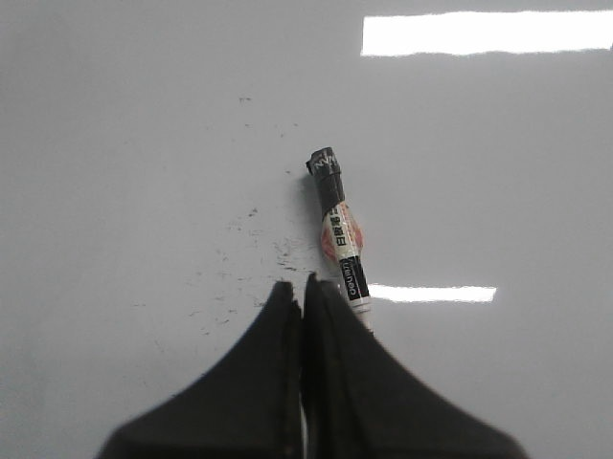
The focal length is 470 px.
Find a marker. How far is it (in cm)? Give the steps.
Position in the image: (341, 233)
Edges: (322, 242), (361, 235)
Span in the image = sqrt((361 - 322)**2 + (242 - 235)**2) = 40 px
Actual span ~ 2.8 cm
Distance = focal length * actual span / span in the image = 470 * 2.8 / 40 = 32.9 cm
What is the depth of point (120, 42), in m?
0.378
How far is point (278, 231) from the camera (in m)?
0.346
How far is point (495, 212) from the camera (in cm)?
34.9
